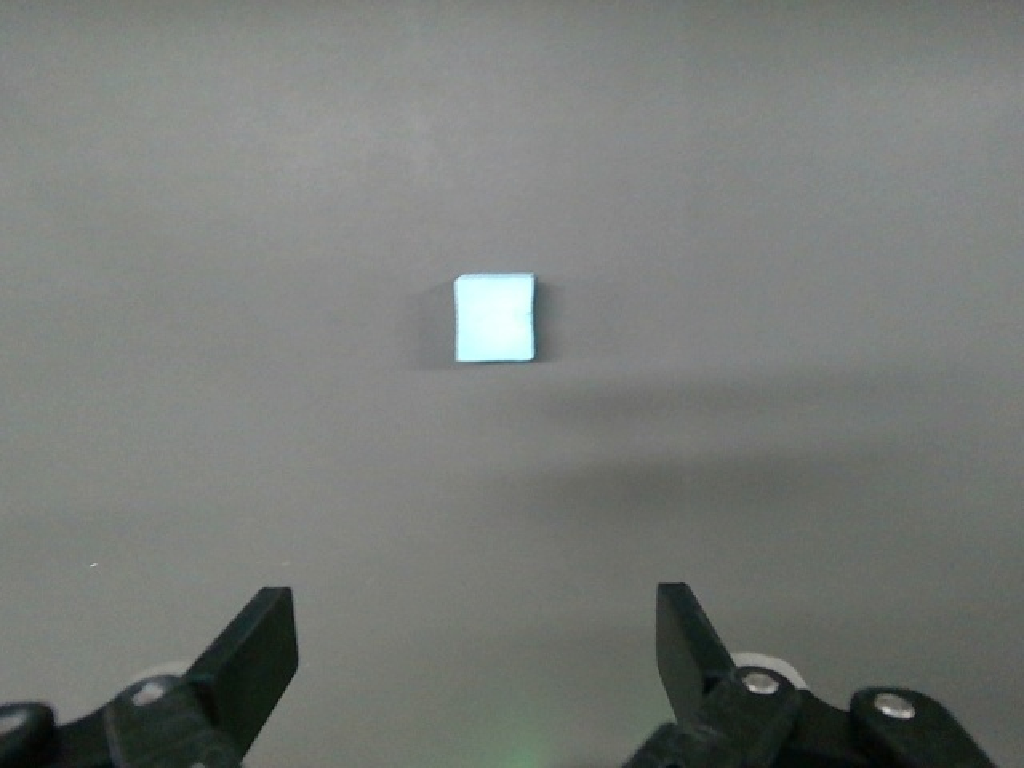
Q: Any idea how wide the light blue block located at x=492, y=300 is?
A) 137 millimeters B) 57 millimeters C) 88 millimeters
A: B
